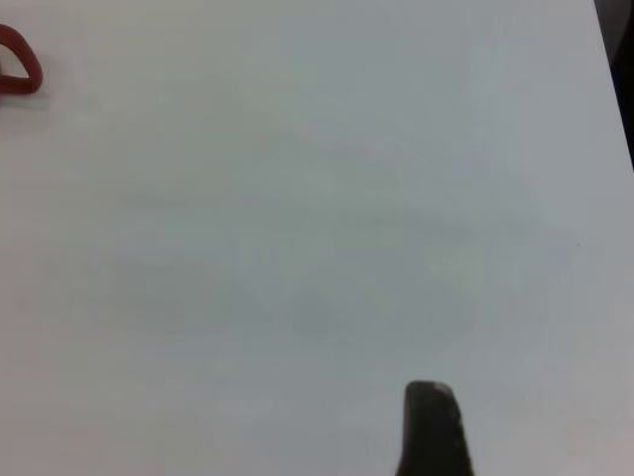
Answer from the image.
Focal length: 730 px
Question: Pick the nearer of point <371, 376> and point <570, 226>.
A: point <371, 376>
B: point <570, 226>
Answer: A: point <371, 376>

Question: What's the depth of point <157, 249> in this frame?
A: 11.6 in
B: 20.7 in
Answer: B: 20.7 in

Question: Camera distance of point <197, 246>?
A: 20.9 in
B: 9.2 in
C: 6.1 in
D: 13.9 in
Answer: A: 20.9 in

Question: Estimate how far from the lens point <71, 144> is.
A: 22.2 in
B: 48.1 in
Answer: A: 22.2 in

